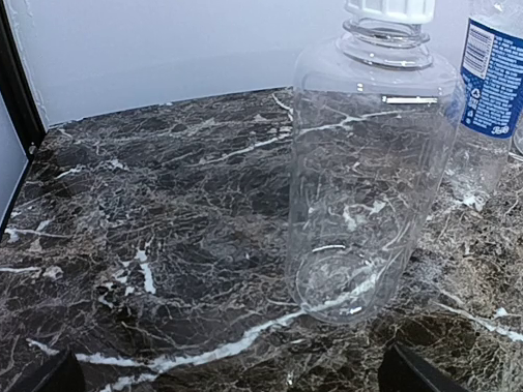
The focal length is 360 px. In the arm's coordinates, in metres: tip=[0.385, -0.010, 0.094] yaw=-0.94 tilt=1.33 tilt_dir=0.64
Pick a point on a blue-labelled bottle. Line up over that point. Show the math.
Blue-labelled bottle: pixel (497, 58)
Where the gripper would land: below the image
Offset right in the image ≈ 0.181 m
Offset up in the image ≈ 0.148 m
Image right, in the arm's axes = (cos(yaw), sin(yaw)) = (cos(-0.94), sin(-0.94)) = (0.590, -0.808)
Image up, in the arm's axes = (-sin(yaw), cos(yaw)) = (0.808, 0.590)
Move = offset right * image right + offset up * image up = 0.181 * (0.590, -0.808) + 0.148 * (0.808, 0.590) = (0.226, -0.059) m
Target = tip + move = (0.385, -0.010) + (0.226, -0.059) = (0.611, -0.069) m
Distance to move = sqrt(0.226^2 + (-0.059)^2) = 0.234 m
Lined up before moving (within 0.02 m)? 0.234 >= 0.02, so no
